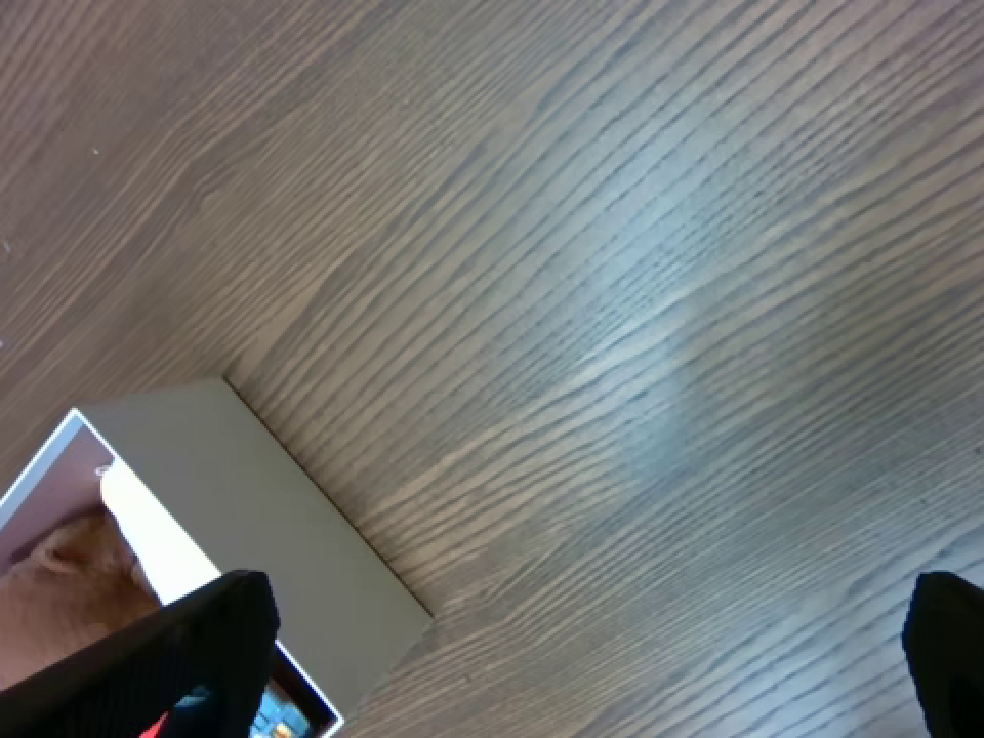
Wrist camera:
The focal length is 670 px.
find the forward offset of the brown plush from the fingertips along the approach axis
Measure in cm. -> 19.8
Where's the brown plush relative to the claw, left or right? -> left
